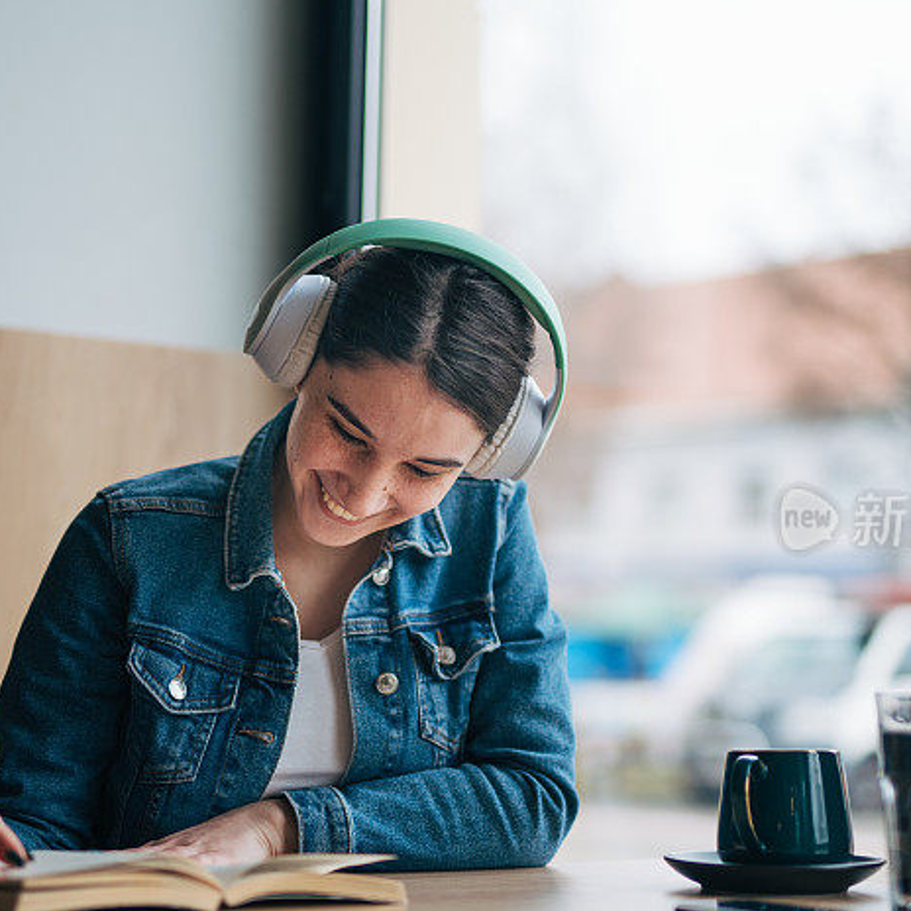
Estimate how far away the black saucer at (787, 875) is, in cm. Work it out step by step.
Edge pixels: (666, 864), (883, 868)
Real size: about 19.6 cm
Apparent size = sqrt((883 - 666)^2 + (868 - 864)^2) = 217 px
Focal length: about 1560 px
Depth = focal length * real size / apparent size = 1560 * 19.6 / 217 = 140.9 cm
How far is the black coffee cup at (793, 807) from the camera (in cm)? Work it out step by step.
Edge pixels: (718, 811), (850, 811)
Real size: about 12.1 cm
Apparent size = 850 - 718 = 132 px
Depth = focal length * real size / apparent size = 1560 * 12.1 / 132 = 143.0 cm
